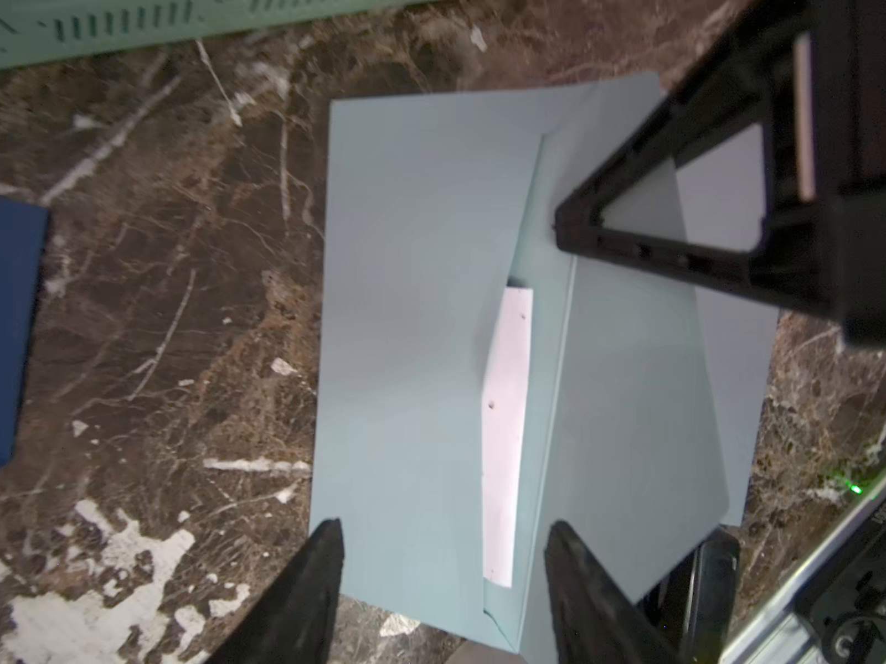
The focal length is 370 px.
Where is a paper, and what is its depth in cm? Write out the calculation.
Position in the image: (509, 353)
Opposite edges: (489, 580), (513, 287)
Size in the image = sqrt((513 - 489)^2 + (580 - 287)^2) = 294 px
Physical size: about 11.5 cm
Distance = focal length * physical size / size in the image = 370 * 11.5 / 294 = 14.5 cm
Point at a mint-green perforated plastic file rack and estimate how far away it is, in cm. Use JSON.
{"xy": [62, 35], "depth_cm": 15.4}
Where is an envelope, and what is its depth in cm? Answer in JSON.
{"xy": [453, 174], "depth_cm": 15.4}
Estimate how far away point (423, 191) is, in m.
0.161
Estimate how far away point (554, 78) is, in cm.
20.3
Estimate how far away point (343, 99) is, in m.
0.186
